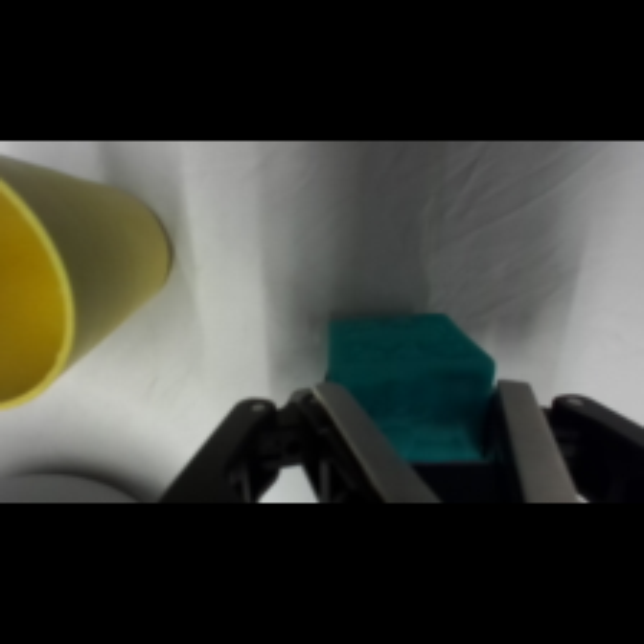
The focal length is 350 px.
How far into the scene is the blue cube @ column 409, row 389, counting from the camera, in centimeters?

11.7 cm

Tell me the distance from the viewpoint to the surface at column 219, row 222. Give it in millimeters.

160 mm

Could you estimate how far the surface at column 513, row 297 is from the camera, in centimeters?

16.2 cm

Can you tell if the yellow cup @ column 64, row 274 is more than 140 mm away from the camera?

no

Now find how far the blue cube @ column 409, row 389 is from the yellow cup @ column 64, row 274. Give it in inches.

4.2 in

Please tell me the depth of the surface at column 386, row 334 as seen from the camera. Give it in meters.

0.141 m

